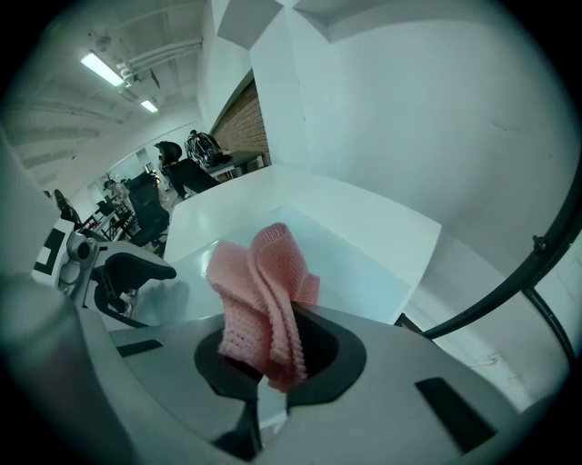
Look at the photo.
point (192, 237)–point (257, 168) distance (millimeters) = 1284
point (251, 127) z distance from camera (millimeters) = 1270
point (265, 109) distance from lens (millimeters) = 607
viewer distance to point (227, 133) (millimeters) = 2126
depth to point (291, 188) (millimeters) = 472
